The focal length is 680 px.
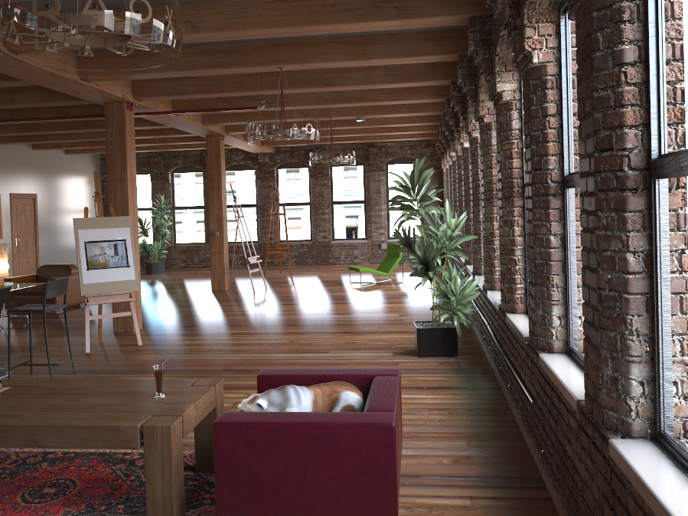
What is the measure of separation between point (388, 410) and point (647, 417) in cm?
120

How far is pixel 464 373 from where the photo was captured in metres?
6.43

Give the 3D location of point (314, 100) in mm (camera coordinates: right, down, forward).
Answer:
(-435, -2355, 10038)

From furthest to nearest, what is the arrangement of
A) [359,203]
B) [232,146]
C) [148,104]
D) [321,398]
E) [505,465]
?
[359,203] > [232,146] > [148,104] > [505,465] > [321,398]

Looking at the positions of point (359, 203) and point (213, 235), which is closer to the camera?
point (213, 235)

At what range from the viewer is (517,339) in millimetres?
4959

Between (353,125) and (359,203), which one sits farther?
(359,203)

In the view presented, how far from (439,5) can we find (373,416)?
3.65 metres

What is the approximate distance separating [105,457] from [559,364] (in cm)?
290

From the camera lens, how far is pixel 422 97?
389 inches

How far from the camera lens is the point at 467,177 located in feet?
32.3

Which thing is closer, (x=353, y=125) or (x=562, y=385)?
(x=562, y=385)

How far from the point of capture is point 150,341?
842 centimetres

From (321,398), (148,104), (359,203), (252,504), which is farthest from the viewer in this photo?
(359,203)

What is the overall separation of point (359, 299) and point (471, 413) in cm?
647

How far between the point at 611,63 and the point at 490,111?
14.3 ft

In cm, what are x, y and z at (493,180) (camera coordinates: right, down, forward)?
(151, -79, 688)

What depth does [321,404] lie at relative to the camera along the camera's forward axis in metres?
3.73

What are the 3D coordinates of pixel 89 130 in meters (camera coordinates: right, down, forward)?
(-4.61, -2.31, 12.09)

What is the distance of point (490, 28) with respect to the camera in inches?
216

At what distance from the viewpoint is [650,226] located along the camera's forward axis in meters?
2.52

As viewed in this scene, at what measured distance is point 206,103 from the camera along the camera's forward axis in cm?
1022

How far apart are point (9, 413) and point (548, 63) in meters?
3.58
